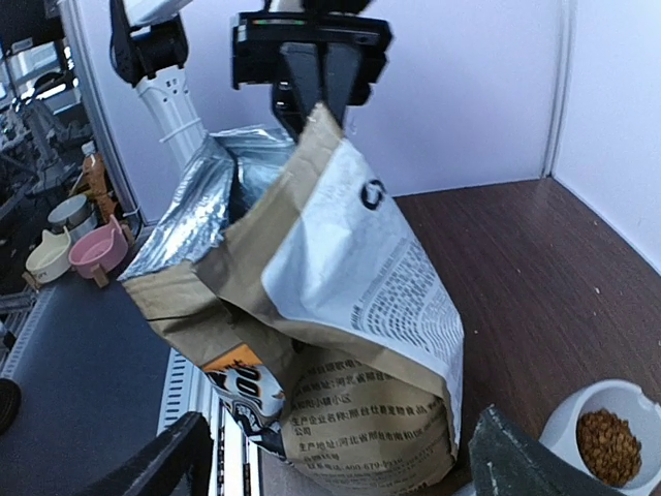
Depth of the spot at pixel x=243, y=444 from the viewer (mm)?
337
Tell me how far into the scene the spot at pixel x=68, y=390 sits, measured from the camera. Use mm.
382
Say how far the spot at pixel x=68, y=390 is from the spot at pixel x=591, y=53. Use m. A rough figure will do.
1.15
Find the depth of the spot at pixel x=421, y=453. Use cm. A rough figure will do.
20
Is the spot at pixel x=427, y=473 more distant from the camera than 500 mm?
No
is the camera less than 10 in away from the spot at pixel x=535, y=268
No
